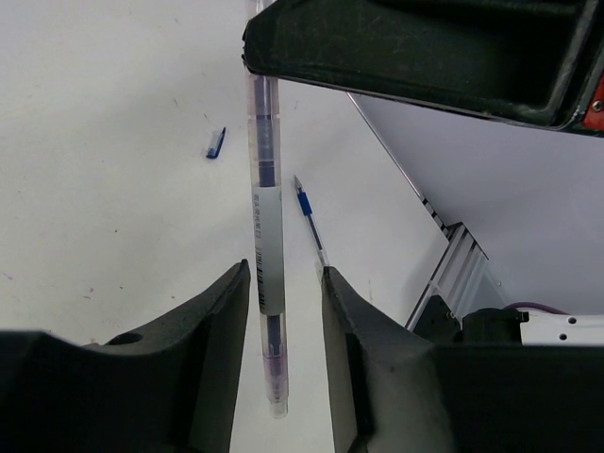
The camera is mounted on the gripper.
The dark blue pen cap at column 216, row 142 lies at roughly 42.3 cm from the camera.
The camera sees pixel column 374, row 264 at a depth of 51.6 cm.
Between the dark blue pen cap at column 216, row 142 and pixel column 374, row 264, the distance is 26.5 cm.
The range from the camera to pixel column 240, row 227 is 40.6 cm.
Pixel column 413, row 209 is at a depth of 61.8 cm.
